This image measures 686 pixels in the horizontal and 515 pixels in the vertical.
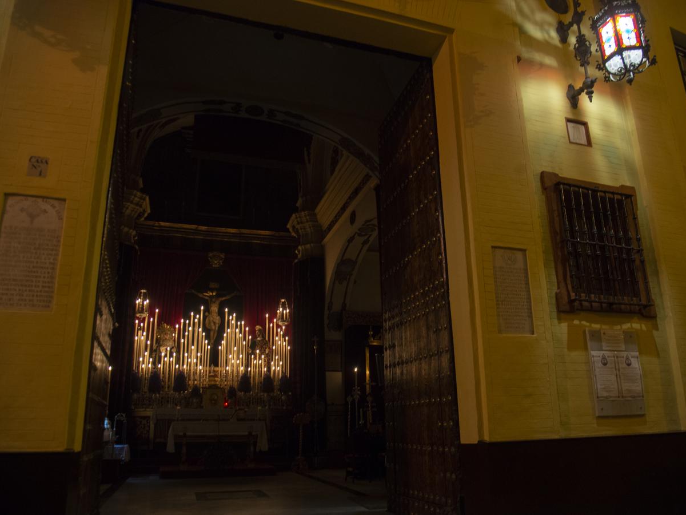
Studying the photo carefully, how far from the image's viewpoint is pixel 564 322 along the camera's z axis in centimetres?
451

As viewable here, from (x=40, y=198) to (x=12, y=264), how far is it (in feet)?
1.50

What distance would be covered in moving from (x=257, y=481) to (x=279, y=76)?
19.6 feet

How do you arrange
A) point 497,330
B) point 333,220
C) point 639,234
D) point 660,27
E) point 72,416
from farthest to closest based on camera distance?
point 333,220 > point 660,27 > point 639,234 > point 497,330 > point 72,416

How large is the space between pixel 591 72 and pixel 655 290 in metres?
2.23

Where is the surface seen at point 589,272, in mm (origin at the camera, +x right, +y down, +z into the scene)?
(2092, 128, 4640)

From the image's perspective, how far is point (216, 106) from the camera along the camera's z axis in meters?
7.30

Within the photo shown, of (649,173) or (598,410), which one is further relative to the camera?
(649,173)

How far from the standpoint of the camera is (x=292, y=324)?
1279 cm

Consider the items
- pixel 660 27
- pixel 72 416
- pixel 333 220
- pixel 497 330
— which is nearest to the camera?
pixel 72 416

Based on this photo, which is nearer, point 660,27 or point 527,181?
point 527,181

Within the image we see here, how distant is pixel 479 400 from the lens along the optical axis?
13.3ft

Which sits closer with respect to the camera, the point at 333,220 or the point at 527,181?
the point at 527,181

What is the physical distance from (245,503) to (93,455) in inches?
86.2

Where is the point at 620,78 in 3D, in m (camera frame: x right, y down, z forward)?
(2.46, -1.59, 4.85)

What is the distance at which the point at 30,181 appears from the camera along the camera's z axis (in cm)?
353

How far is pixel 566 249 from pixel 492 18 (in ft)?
7.51

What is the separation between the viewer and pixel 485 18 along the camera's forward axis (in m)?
5.09

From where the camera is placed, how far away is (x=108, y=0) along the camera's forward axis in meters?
4.03

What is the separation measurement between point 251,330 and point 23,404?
10.2 metres

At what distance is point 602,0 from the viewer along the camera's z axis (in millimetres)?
5353

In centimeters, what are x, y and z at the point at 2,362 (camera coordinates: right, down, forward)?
(-201, 62, 321)

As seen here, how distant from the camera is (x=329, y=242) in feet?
40.2
